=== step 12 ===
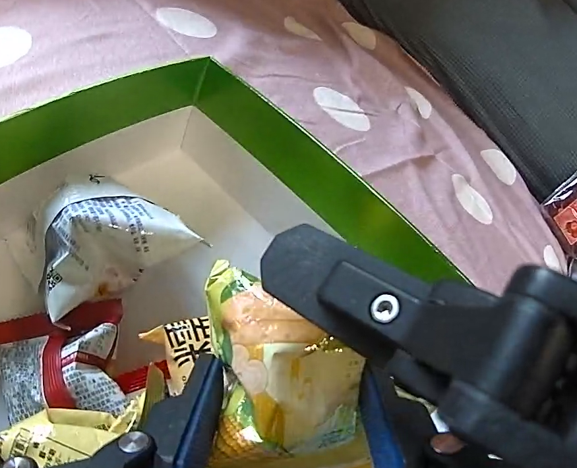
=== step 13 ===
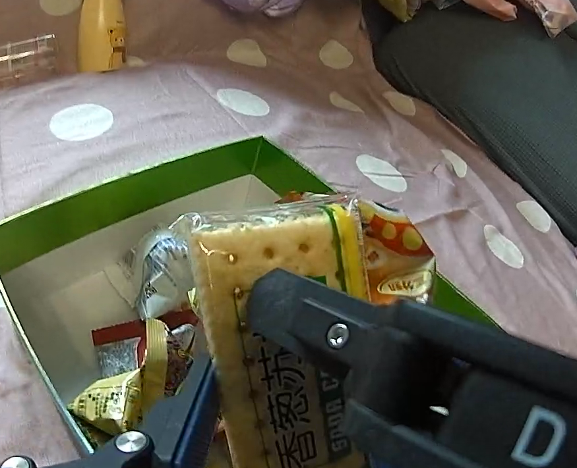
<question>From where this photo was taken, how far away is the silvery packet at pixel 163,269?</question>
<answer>21.0 centimeters.</answer>
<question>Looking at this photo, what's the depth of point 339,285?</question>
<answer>12.3 centimeters.</answer>
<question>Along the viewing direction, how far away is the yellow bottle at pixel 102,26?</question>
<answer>43.4 centimeters.</answer>
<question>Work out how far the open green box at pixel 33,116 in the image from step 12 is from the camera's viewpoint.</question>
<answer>13.8 centimeters.</answer>
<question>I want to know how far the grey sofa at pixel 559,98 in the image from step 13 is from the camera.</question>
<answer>57.8 centimeters.</answer>
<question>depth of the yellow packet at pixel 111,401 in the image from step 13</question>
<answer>12.8 centimeters.</answer>
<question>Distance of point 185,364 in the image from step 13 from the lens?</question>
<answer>15.4 centimeters.</answer>
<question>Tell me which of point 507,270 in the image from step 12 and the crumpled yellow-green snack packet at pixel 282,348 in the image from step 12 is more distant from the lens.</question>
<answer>Point 507,270 in the image from step 12.</answer>
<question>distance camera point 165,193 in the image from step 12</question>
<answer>22.8 centimeters.</answer>
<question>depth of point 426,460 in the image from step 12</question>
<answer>7.0 centimeters.</answer>
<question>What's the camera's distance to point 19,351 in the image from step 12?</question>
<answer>13.6 centimeters.</answer>
